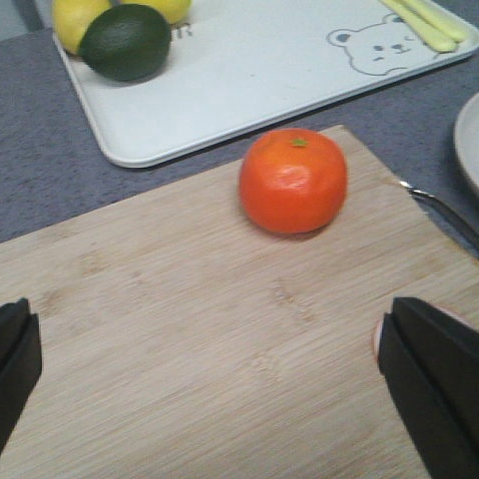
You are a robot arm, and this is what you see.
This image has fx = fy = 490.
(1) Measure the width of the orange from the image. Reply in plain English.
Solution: The orange: about 65 mm.
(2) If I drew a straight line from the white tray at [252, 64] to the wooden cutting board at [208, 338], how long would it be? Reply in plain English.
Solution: 304 mm or so.
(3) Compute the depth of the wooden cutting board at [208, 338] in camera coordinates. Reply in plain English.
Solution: It's 277 mm away.
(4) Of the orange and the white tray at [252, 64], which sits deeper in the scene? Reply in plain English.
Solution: The white tray lies farther out.
